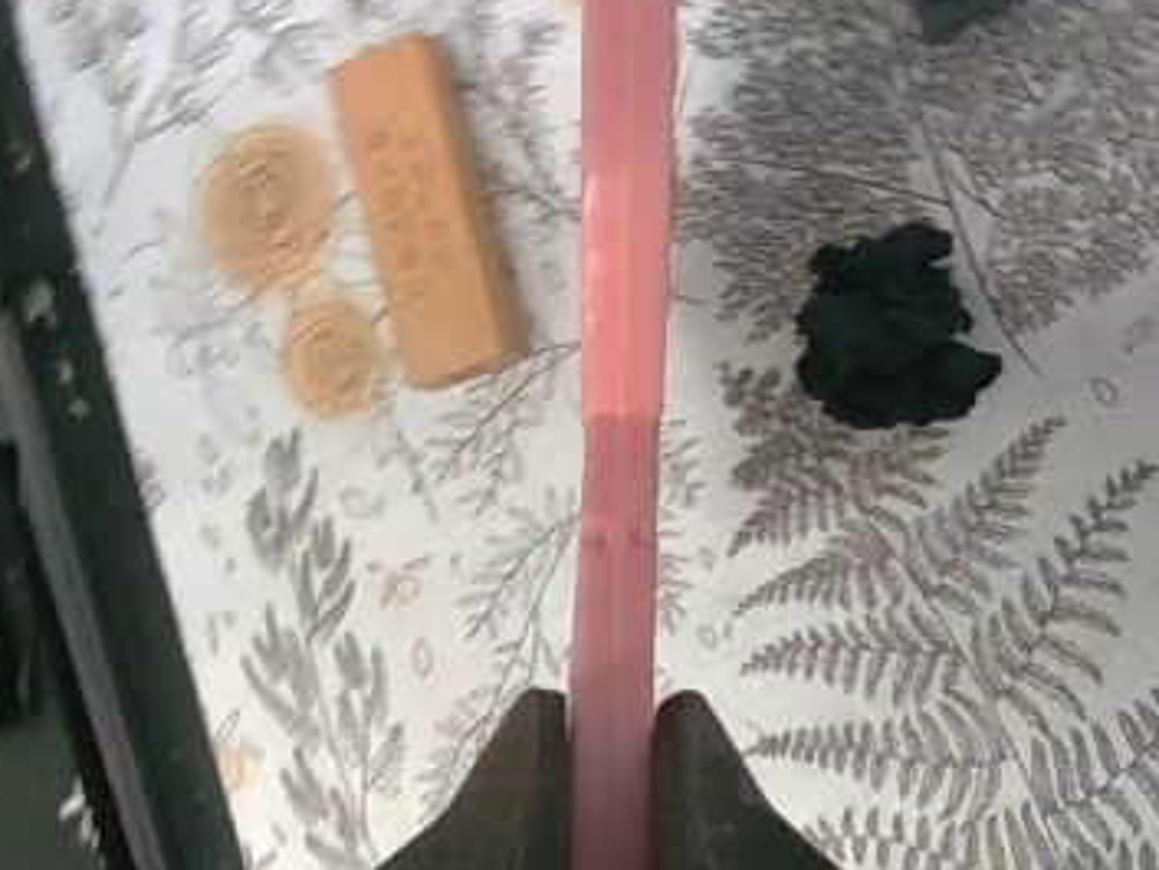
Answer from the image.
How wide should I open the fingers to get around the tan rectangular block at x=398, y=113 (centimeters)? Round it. 3 centimeters
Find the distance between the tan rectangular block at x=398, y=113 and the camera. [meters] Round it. 0.31 meters
